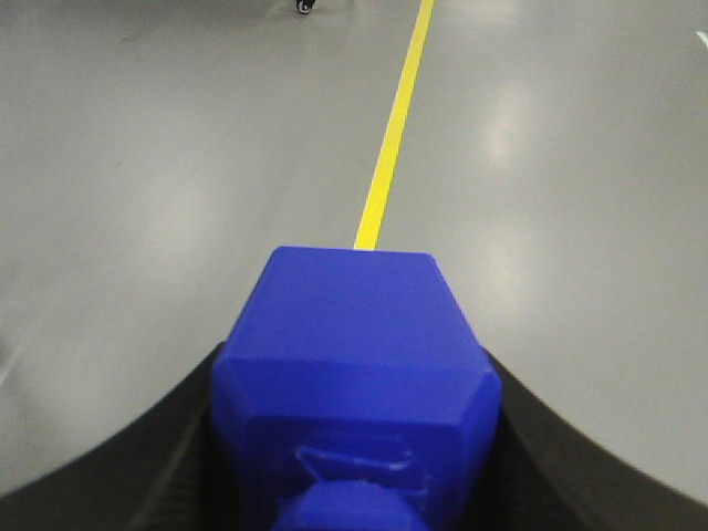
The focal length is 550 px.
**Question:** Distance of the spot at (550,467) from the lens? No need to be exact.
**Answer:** Looks like 8 centimeters.

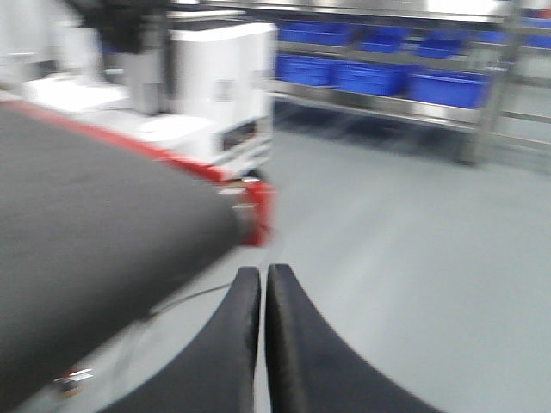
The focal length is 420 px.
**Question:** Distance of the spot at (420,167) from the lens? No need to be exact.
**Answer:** Looks like 262 centimeters.

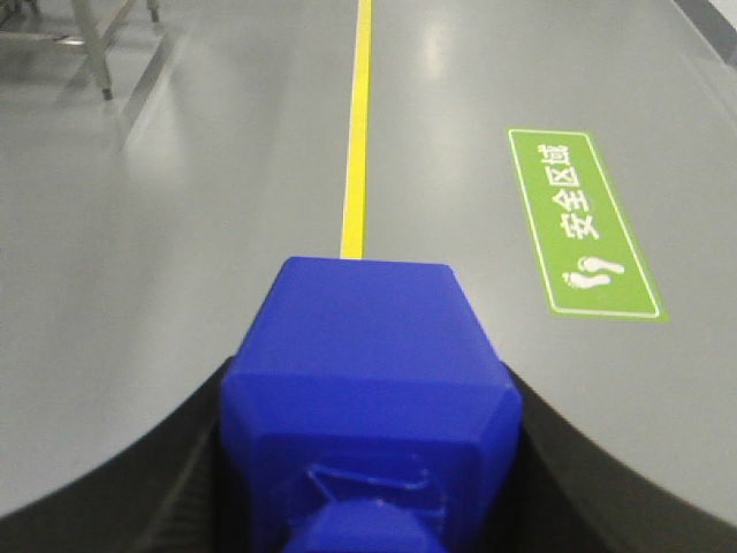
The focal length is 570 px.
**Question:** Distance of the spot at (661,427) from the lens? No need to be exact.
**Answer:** Looks like 120 centimeters.

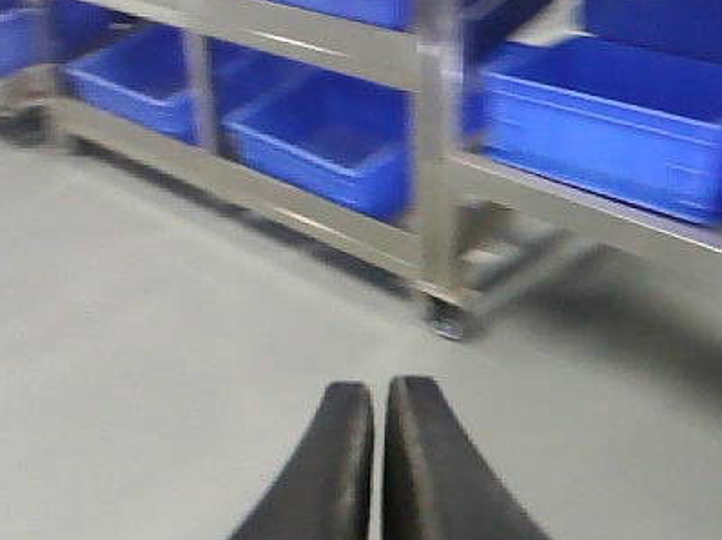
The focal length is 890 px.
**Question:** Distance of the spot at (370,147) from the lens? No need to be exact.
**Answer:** Looks like 199 centimeters.

